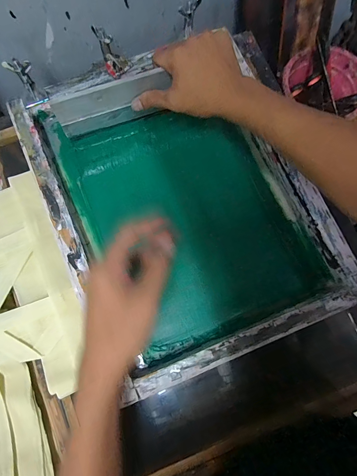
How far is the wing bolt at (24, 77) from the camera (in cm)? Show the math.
Edge pixels: (3, 60), (38, 99)
Physical span: about 7.5 cm
Apparent span = sqrt((38 - 3)^2 + (99 - 60)^2) = 52 px
Focal length: about 280 px
Distance = focal length * physical span / apparent span = 280 * 7.5 / 52 = 40.4 cm
